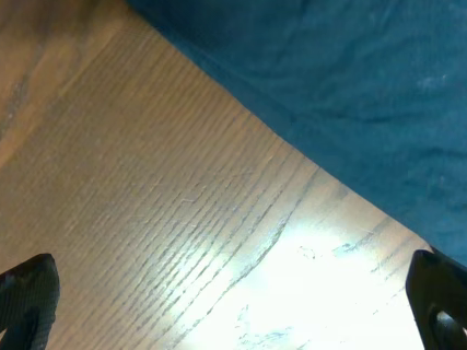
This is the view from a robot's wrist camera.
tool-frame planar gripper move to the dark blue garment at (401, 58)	Right 101 mm / up 34 mm.
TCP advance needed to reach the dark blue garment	143 mm.
